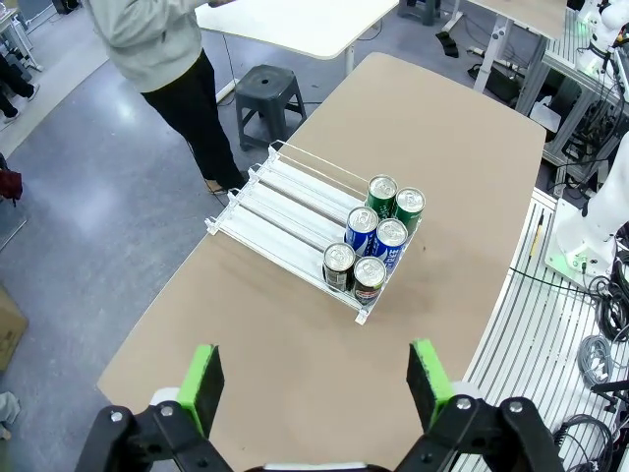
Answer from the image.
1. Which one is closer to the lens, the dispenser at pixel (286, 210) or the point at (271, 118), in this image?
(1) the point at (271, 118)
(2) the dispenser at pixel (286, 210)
(2)
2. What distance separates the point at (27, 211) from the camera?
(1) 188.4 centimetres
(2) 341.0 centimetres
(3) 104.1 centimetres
(1)
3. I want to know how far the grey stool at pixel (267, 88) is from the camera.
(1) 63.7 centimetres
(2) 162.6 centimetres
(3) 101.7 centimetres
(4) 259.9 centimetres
(2)
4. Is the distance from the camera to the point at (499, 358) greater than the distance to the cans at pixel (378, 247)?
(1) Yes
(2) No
(1)
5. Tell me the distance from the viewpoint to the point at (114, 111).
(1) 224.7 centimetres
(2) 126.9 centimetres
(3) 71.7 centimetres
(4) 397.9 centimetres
(1)
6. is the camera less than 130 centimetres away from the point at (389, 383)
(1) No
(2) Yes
(2)
